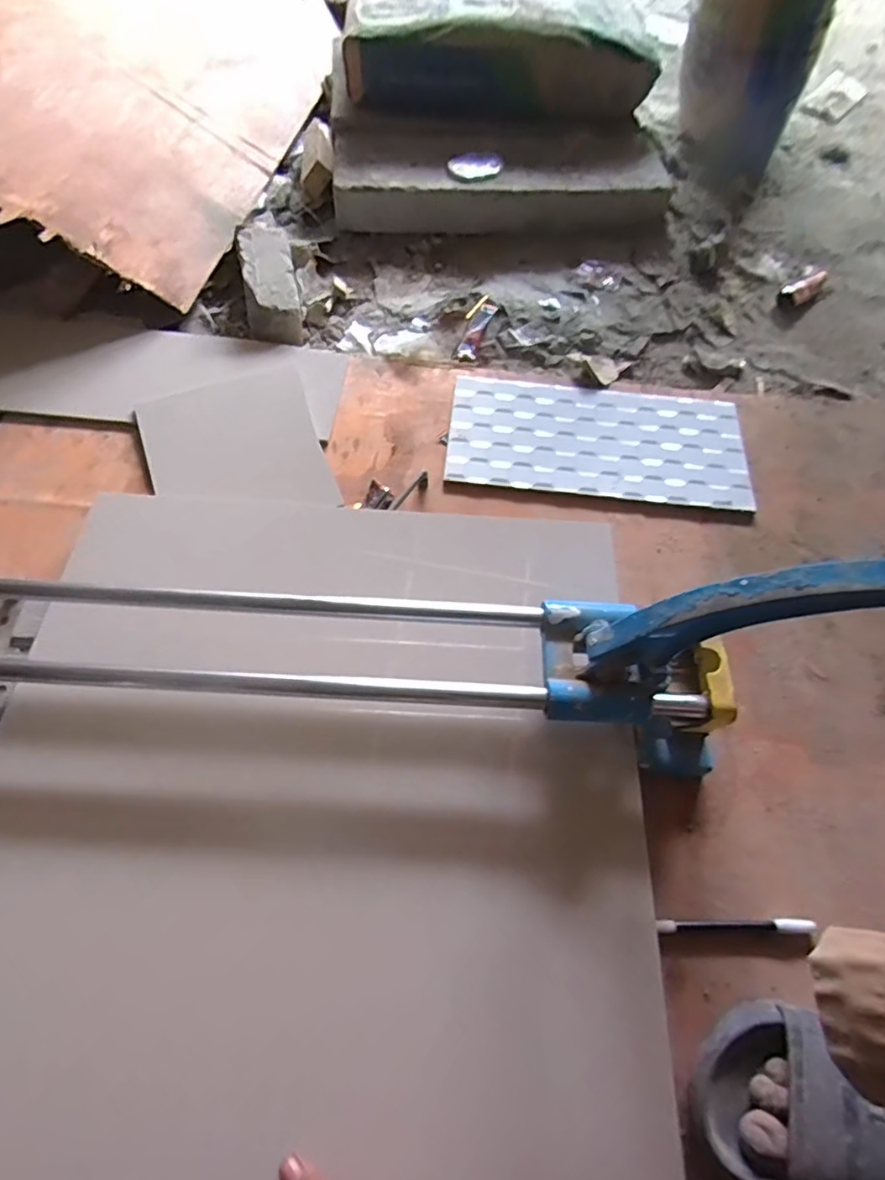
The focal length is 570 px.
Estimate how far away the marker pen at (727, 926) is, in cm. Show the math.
Edges: (655, 927), (818, 928)
Actual size parallel to the image plane ≈ 14.3 cm
Size in pixels = √((818 − 655)² + (928 − 927)²) = 163 px
Distance = focal length × actual size ÷ size in pixels = 570 × 14.3 ÷ 163 = 50.0 cm
